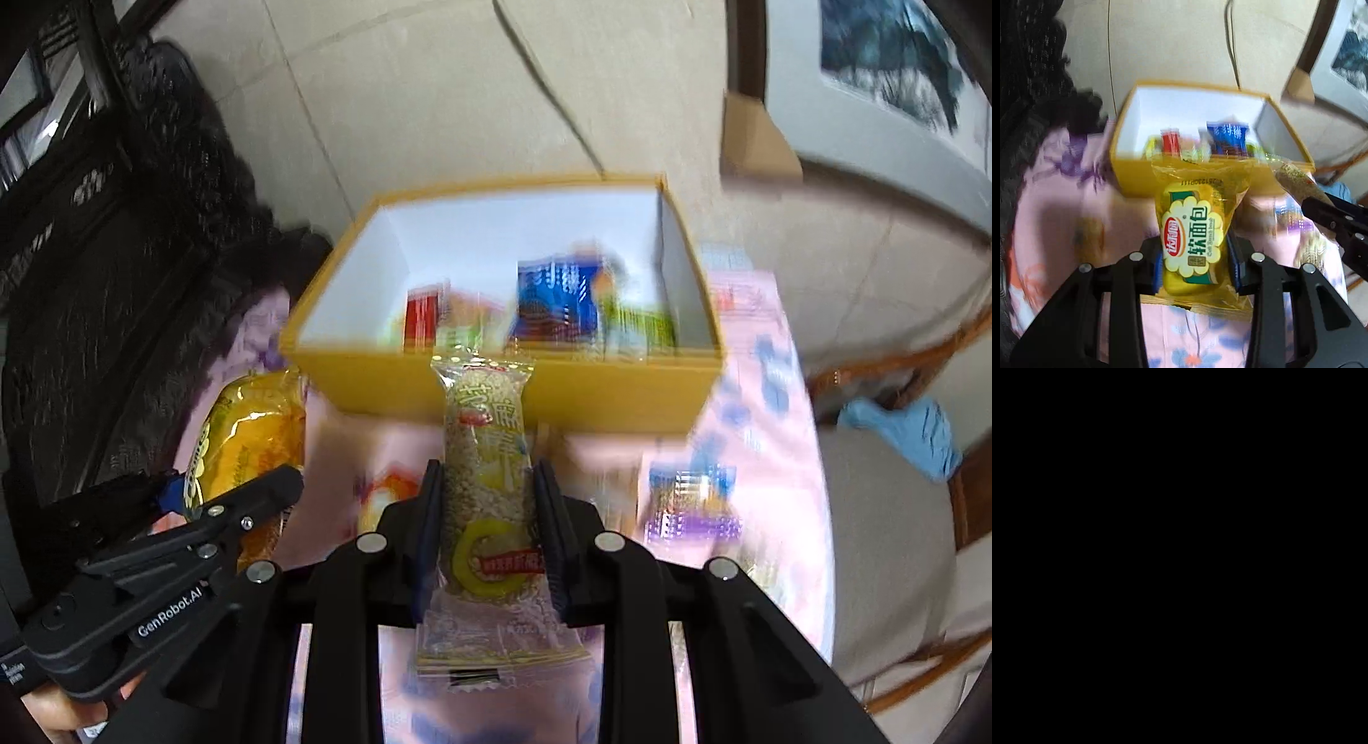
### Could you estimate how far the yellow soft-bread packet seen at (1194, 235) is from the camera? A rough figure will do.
87 millimetres.

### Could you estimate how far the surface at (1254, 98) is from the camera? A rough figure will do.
362 millimetres.

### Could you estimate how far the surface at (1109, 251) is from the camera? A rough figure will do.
250 millimetres.

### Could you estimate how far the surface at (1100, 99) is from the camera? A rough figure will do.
337 millimetres.

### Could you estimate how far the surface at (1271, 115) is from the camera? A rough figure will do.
361 millimetres.

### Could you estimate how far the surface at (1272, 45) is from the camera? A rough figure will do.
281 millimetres.

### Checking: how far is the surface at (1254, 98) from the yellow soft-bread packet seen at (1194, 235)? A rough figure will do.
398 millimetres.

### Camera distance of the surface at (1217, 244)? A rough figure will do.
84 millimetres.

